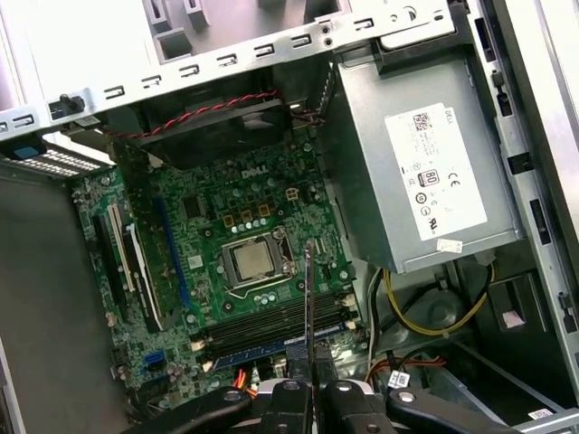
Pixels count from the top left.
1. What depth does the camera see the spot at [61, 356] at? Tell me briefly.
It's 28.2 cm away.
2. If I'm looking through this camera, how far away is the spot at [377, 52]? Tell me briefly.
It's roughly 21.1 cm from the lens.
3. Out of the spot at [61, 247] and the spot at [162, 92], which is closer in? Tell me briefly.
Looks like the spot at [162, 92].
